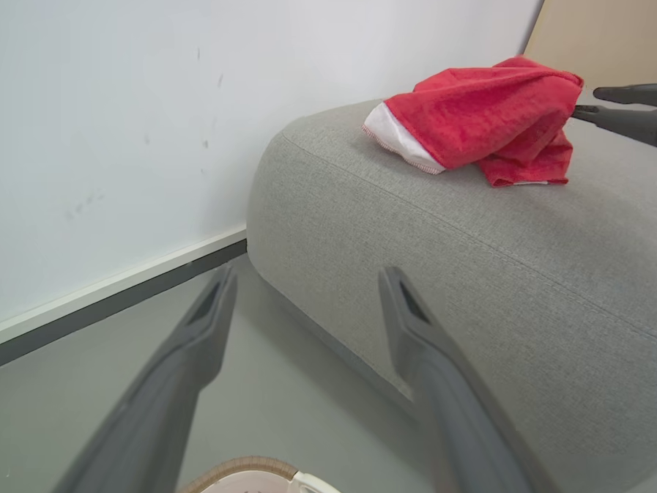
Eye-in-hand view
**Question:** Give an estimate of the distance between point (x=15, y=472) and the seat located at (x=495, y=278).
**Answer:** Just about 56.8 cm.

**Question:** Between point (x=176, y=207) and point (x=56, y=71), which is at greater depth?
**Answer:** The farther one is point (x=176, y=207).

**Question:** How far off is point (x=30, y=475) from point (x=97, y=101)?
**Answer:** They're about 44.9 cm apart.

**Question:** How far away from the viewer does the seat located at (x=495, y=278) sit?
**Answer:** Looks like 33.5 cm.

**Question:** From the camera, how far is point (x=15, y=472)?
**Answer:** The depth is 36.1 cm.

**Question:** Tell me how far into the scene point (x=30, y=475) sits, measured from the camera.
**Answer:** Somewhere near 36.2 cm.

